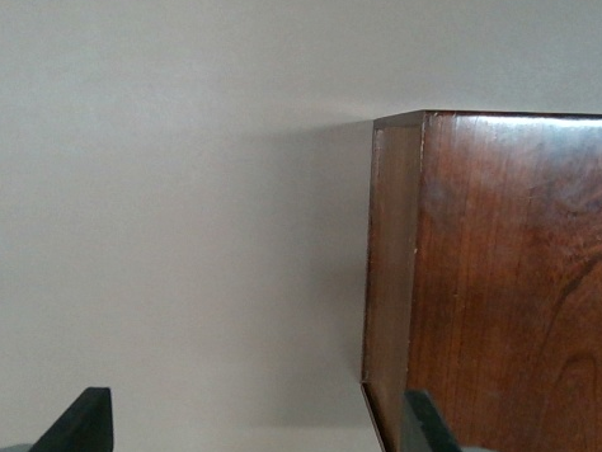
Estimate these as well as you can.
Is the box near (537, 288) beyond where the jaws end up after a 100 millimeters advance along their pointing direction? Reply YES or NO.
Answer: YES.
